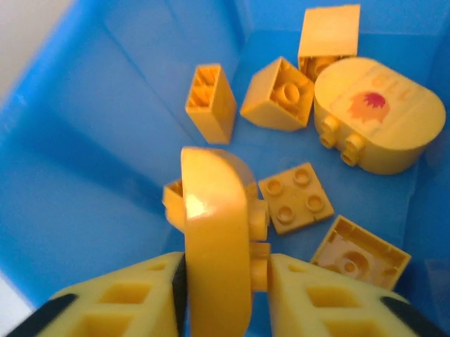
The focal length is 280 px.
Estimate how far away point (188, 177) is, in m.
0.080
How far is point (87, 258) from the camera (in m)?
0.120
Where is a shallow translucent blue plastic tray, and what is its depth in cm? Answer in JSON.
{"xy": [95, 126], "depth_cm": 10.9}
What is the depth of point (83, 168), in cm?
10.9
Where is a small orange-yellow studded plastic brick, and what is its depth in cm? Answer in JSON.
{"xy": [296, 196], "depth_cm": 14.9}
